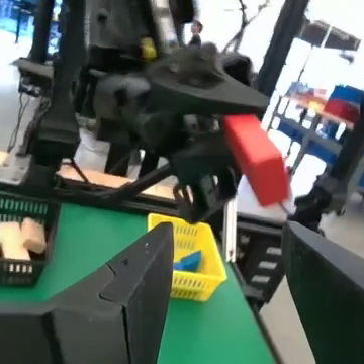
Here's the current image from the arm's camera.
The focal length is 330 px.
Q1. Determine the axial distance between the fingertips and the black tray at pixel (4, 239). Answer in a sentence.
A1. The approach-axis offset between the TCP and the black tray at pixel (4, 239) is 11.7 in.

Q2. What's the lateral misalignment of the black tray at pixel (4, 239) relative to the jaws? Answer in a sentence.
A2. To be in line with the black tray at pixel (4, 239), the fingertips should slide 10.8 in left.

